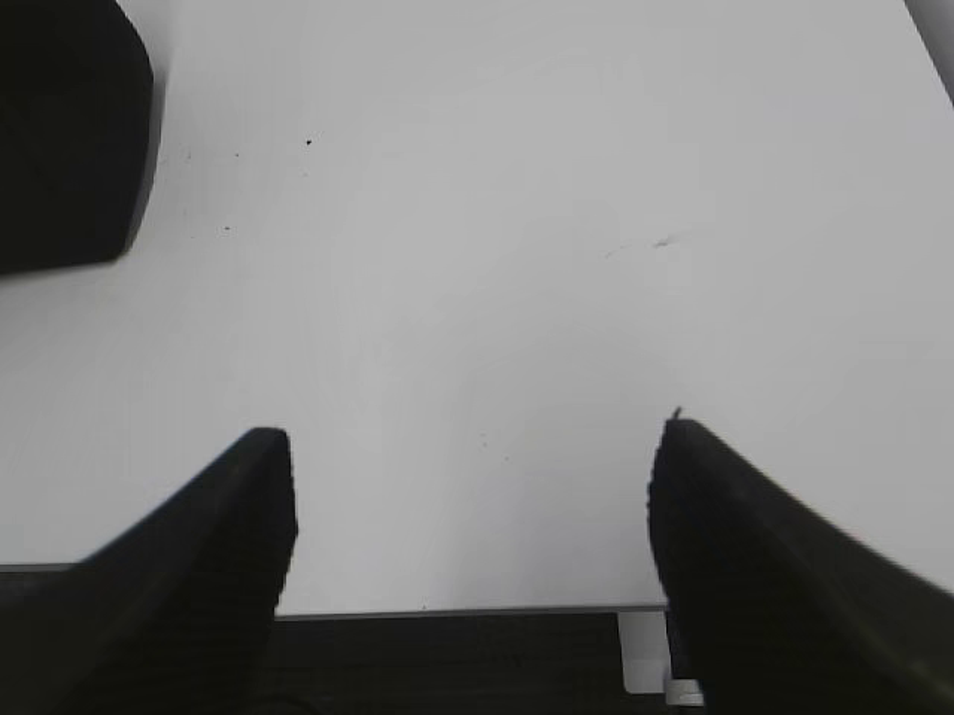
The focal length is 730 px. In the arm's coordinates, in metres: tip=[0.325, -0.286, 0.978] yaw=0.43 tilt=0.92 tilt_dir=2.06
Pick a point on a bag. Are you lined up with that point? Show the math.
Bag: pixel (67, 134)
Going straight down, the gripper lands at: (519, 692)
Gap right in the picture ≈ -0.215 m
Gap up in the picture ≈ 0.237 m
Picture right, in the arm's axes = (cos(yaw), sin(yaw)) = (cos(0.43), sin(0.43)) = (0.909, 0.417)
Picture up, in the arm's axes = (-sin(yaw), cos(yaw)) = (-0.417, 0.909)
Move = gap right · picture right + gap up · picture up = -0.215 · (0.909, 0.417) + 0.237 · (-0.417, 0.909) = (-0.294, 0.126) m
New position = tip + move = (0.325, -0.286) + (-0.294, 0.126) = (0.031, -0.160) m
Distance to move = √((-0.294)² + 0.126²) = 0.320 m
Lined up (within 0.02 m)? 0.320 ≥ 0.02, so no
